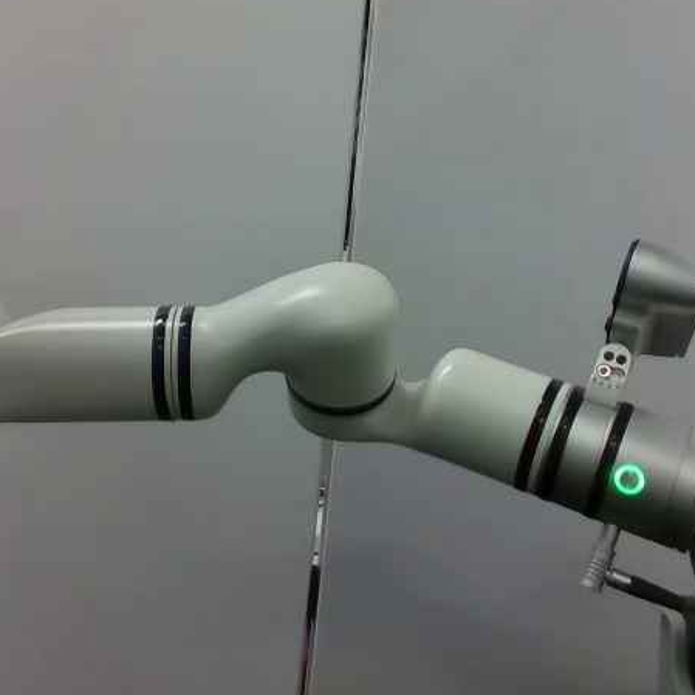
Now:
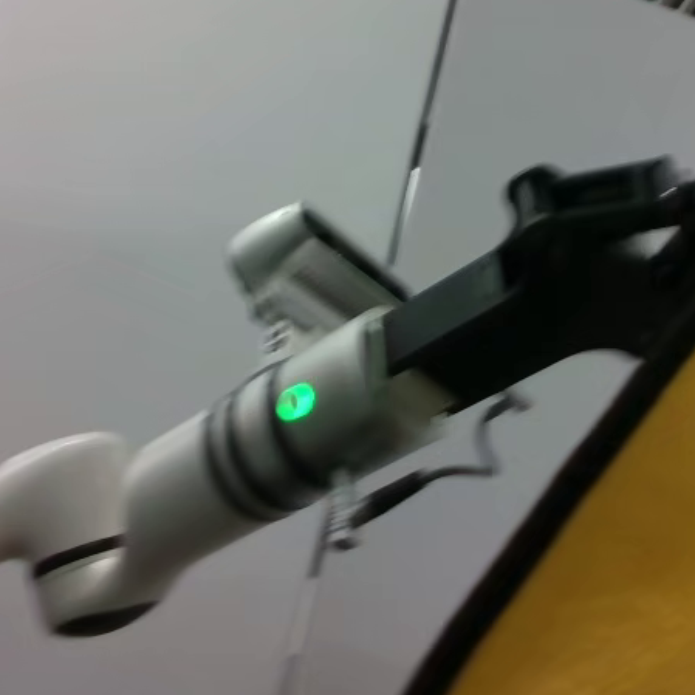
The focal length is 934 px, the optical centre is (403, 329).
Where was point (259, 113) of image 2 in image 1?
out of view
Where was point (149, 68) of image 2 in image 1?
out of view
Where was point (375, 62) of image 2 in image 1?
out of view
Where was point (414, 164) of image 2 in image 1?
out of view
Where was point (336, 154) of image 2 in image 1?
out of view
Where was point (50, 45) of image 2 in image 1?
out of view
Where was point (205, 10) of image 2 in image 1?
out of view
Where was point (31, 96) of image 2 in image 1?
out of view
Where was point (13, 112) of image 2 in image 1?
out of view
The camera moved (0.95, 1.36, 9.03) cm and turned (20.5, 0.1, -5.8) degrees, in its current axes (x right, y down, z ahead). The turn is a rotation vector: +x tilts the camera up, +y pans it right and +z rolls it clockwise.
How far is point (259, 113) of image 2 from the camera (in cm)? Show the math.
Match in image 1: out of view, so can't triangulate
Estimated depth ≈ 79.7 cm
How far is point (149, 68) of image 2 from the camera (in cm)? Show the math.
Match in image 1: out of view, so can't triangulate
Estimated depth ≈ 79.3 cm
